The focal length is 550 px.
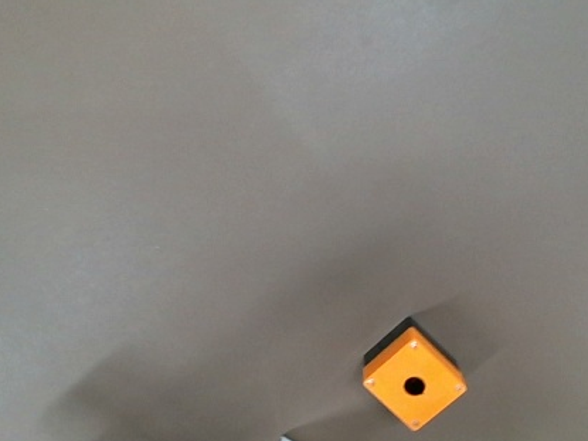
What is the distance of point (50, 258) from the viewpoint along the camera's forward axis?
0.623 m

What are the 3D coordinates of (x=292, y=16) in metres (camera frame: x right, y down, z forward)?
(-0.001, -0.194, 0.536)

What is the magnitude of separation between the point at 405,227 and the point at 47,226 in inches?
15.42

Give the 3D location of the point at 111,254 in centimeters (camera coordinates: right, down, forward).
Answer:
(-20.2, 3.8, 61.3)

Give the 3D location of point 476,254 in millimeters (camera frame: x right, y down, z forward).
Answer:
(189, 35, 561)

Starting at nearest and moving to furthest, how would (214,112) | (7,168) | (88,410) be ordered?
(214,112)
(7,168)
(88,410)

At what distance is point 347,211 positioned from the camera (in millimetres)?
569

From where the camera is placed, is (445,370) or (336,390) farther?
(336,390)

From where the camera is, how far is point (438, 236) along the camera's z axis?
0.562 m

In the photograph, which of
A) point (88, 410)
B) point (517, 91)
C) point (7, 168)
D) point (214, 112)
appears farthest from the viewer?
point (88, 410)

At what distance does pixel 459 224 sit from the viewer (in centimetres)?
55.7

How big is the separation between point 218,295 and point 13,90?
0.302m

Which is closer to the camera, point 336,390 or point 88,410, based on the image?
point 336,390

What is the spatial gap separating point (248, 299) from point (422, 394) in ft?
0.691

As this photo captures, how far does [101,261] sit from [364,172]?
0.307 meters

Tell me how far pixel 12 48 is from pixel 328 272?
15.63 inches

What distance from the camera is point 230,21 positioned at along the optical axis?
54.4 centimetres

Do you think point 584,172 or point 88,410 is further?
point 88,410

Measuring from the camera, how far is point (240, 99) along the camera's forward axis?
1.834 feet

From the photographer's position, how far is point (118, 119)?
579mm

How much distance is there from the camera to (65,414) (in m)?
0.665

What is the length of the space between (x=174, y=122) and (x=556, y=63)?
1.228ft

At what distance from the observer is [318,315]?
597mm
